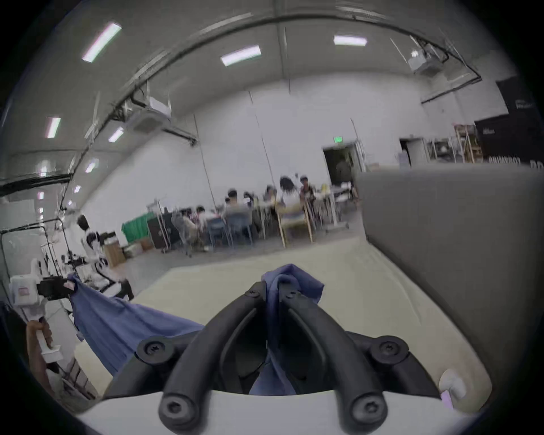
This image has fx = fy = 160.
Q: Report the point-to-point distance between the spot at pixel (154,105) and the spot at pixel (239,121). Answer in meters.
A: 3.9 meters
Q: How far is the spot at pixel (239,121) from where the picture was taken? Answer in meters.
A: 5.6 meters
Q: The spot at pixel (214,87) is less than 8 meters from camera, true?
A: Yes
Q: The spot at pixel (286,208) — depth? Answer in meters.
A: 2.8 meters
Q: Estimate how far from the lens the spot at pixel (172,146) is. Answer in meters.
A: 6.1 meters
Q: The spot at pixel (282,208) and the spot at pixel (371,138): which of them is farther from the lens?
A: The spot at pixel (371,138)
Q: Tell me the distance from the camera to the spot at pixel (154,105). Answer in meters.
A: 2.2 meters
